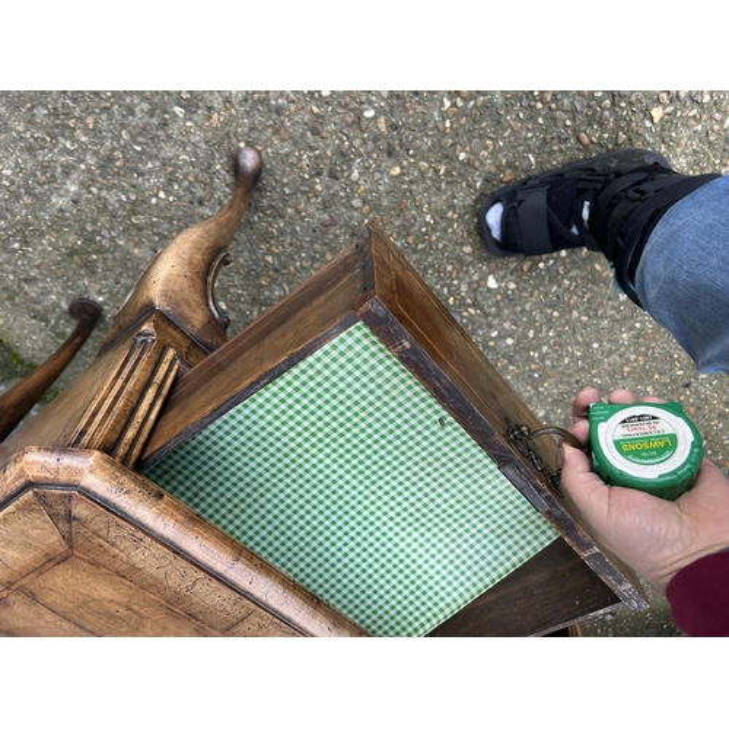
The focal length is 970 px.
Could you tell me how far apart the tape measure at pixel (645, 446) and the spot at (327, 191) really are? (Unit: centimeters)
52.7
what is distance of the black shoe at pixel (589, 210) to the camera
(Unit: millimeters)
1016
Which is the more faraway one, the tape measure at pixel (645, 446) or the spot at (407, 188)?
spot at (407, 188)
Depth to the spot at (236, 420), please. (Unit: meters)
0.663
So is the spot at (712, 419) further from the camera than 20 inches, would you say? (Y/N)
Y.
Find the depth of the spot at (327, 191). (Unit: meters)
1.100
